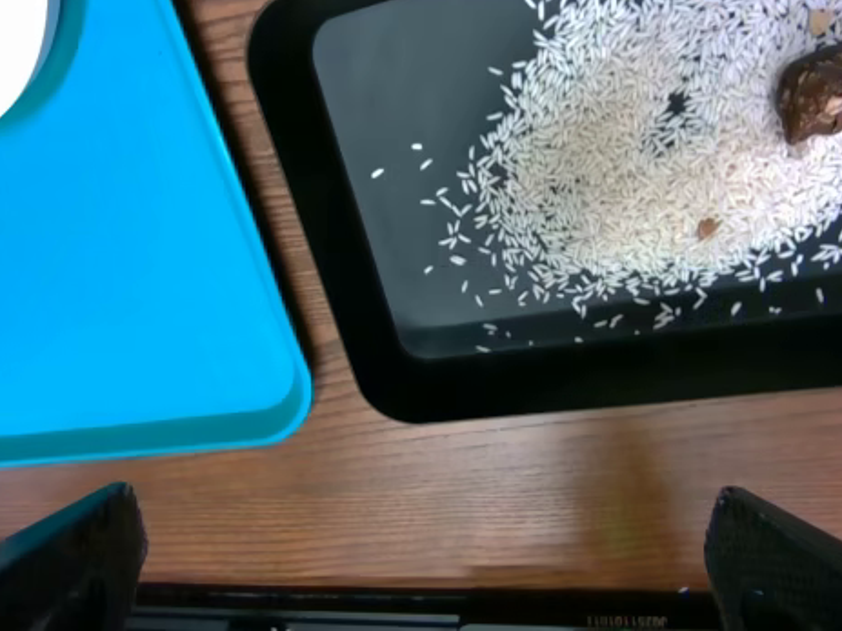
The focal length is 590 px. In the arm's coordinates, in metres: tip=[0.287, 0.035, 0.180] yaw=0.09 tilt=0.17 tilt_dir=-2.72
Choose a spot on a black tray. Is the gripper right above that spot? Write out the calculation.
Black tray: at (410, 322)
Where the gripper would land: (495, 185)
Offset right in the image ≈ -0.038 m
Offset up in the image ≈ -0.074 m
Image right, in the arm's axes = (cos(yaw), sin(yaw)) = (cos(0.09), sin(0.09)) = (0.996, 0.090)
Image up, in the arm's axes = (-sin(yaw), cos(yaw)) = (-0.090, 0.996)
Move = offset right × image right + offset up × image up = -0.038 × (0.996, 0.090) + (-0.074) × (-0.090, 0.996) = (-0.031, -0.077) m
Target = tip + move = (0.287, 0.035) + (-0.031, -0.077) = (0.256, -0.042) m
Length of the move = √((-0.031)² + (-0.077)²) = 0.083 m
Lined up (within 0.02 m)? 0.083 ≥ 0.02, so no
